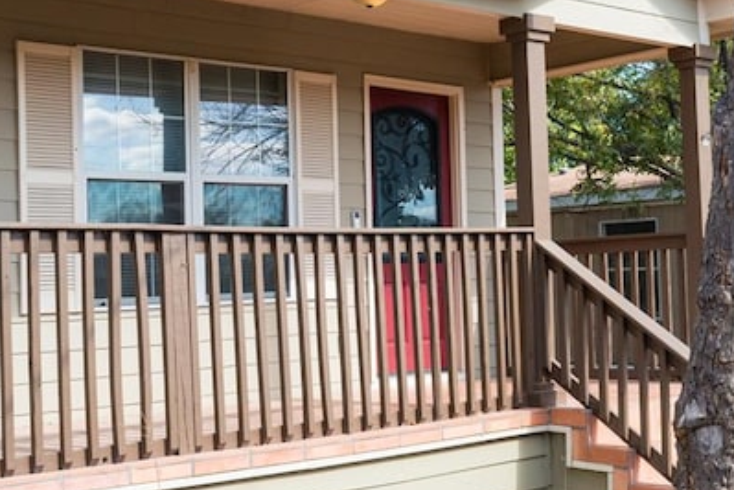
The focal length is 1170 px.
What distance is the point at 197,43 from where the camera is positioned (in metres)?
6.61

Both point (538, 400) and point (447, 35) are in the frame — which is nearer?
point (538, 400)

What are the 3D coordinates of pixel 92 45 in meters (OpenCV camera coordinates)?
(-1.45, -1.05, 6.15)

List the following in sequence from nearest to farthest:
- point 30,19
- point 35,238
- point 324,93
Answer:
1. point 35,238
2. point 30,19
3. point 324,93

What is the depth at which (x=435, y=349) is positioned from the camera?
5.65 meters

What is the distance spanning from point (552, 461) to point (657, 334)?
891 millimetres

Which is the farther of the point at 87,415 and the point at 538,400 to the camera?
the point at 538,400

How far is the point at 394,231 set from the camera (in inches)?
218

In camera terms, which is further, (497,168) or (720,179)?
(497,168)

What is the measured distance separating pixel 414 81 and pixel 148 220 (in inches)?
90.5

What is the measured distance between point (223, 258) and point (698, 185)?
120 inches

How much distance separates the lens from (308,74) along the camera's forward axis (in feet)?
23.5

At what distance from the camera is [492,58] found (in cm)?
825

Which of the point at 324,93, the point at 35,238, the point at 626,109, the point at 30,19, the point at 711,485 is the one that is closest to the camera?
the point at 711,485

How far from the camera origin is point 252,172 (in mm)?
6896

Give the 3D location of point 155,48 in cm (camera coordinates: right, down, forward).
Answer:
(-117, -108, 643)

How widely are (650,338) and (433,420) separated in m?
1.10

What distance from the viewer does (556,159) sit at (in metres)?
13.2

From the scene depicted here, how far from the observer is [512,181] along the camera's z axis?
17.5 meters

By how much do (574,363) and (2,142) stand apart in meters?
3.15

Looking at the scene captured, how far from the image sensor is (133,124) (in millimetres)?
6349

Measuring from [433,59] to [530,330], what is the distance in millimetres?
2558

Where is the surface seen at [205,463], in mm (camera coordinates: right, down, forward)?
(-651, 877, 4714)
